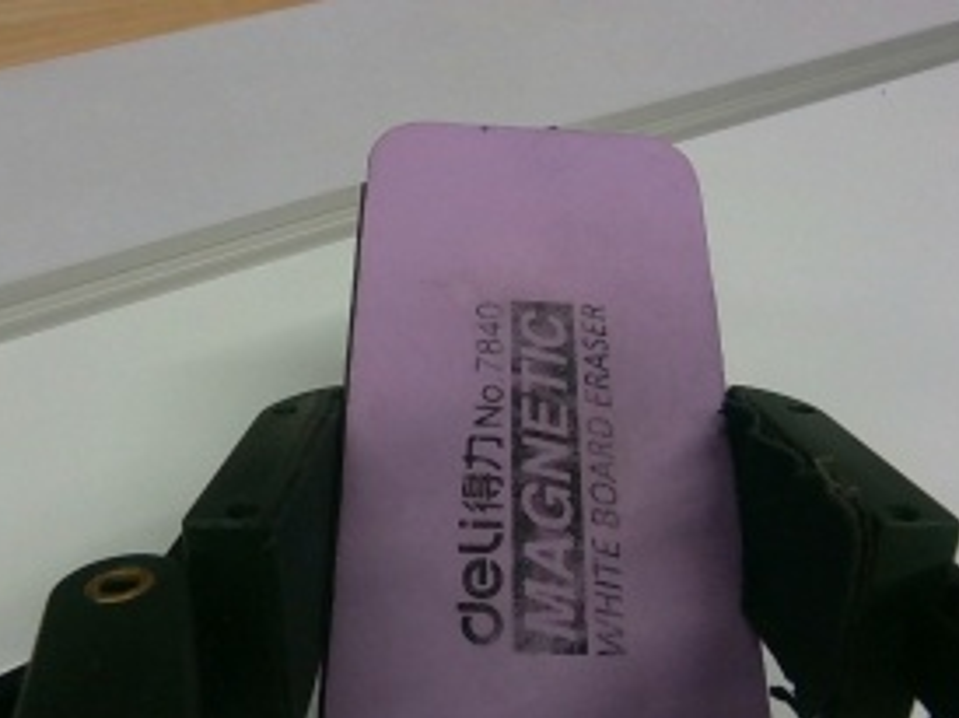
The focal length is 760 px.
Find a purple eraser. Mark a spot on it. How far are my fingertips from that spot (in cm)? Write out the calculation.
Where the fingertips would meet: pixel (531, 464), depth ≈ 11.2 cm
Purple eraser: pixel (547, 688), depth ≈ 7.8 cm
Ahead = object depth - fingertip depth = 7.8 - 11.2 = -3.4 cm
Right of the fingertips ≈ -0.2 cm
Down from the fingertips ≈ 2.1 cm
Total distance = √(ahead² + right² + down²) = √((-3.4)² + (-0.2)² + 2.1²) = 4.0 cm
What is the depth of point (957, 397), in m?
0.193
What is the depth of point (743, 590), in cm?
8.4
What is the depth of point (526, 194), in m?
0.100
